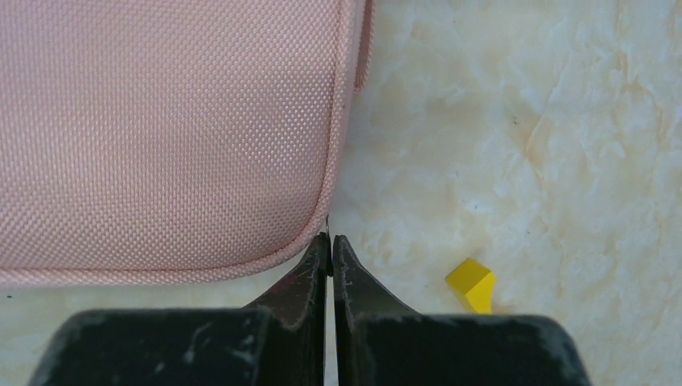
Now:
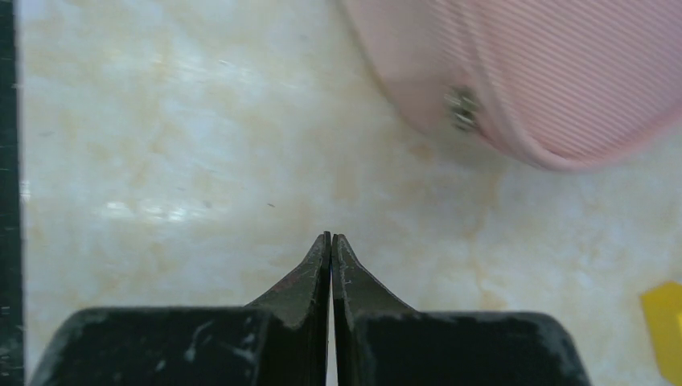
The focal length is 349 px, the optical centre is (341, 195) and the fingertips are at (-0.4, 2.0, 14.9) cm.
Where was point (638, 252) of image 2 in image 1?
[431, 239]
